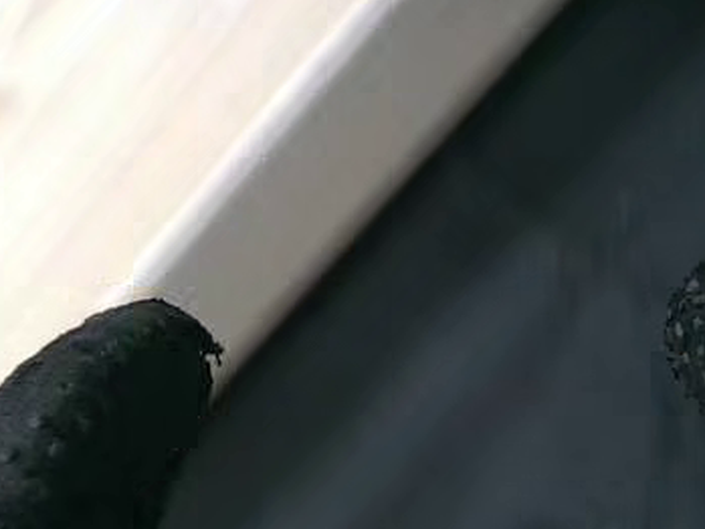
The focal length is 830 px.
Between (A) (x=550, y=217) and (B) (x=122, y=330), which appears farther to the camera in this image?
(A) (x=550, y=217)

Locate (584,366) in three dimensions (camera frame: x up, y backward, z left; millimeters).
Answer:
(-19, -149, -43)

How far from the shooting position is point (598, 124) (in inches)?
6.39

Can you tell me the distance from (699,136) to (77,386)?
12.1 cm

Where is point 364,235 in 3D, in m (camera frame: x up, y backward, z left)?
(0.007, -0.190, -0.003)

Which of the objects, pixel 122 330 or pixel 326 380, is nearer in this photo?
pixel 122 330

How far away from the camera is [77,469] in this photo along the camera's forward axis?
2.65 inches

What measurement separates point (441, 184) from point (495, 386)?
0.155ft

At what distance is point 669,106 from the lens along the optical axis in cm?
15.4

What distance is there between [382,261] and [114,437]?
0.12m

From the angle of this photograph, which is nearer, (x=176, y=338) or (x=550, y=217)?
(x=176, y=338)

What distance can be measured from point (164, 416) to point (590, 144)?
4.30 inches

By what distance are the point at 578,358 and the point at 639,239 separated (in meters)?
0.03

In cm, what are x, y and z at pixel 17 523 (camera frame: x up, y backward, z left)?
(-1.9, -6.1, 2.4)

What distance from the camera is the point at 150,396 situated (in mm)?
83

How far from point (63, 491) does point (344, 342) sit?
0.12 metres

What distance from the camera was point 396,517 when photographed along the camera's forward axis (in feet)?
0.54

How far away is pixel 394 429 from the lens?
0.17 meters

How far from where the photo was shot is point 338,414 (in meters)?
0.18

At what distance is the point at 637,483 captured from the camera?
13.6 cm

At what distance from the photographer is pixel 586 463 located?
0.469 feet
